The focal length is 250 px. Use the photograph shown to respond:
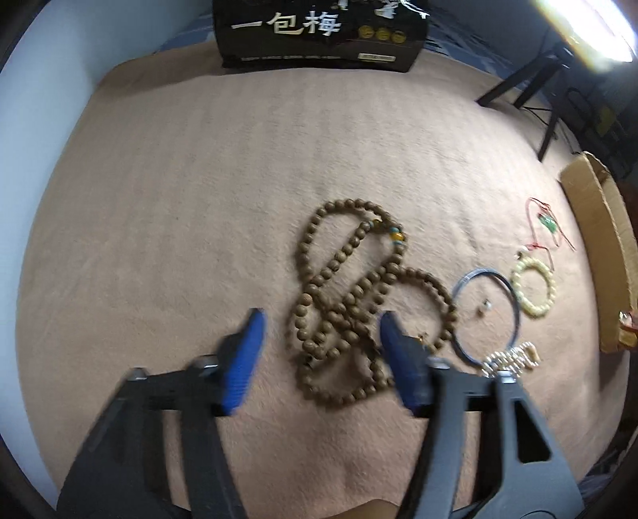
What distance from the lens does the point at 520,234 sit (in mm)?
166

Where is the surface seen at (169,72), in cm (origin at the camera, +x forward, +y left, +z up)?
(21.2, 19.7, 23.5)

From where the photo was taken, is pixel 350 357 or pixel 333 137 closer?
pixel 350 357

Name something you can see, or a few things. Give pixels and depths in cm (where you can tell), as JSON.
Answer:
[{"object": "tan blanket", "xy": [199, 200], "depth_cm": 15.3}, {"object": "brown wooden bead necklace", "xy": [351, 304]}]

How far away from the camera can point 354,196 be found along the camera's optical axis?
163 millimetres

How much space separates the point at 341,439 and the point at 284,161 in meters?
0.186

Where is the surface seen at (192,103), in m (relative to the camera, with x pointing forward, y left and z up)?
(0.189, 0.127, 0.148)

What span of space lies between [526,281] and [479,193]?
0.087 m

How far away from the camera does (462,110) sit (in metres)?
0.223

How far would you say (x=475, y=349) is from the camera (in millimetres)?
131

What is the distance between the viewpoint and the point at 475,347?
0.132 m

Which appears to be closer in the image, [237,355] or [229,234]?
[237,355]

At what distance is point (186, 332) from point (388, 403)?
4.91 inches

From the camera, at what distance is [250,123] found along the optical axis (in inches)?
7.14

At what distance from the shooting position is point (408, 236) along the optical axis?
15.6 cm

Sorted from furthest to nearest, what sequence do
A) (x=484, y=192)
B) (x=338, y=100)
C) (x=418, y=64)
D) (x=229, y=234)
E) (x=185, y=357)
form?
(x=418, y=64), (x=338, y=100), (x=484, y=192), (x=229, y=234), (x=185, y=357)

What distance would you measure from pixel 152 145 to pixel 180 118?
38 mm

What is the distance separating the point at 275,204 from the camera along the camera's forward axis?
156 millimetres
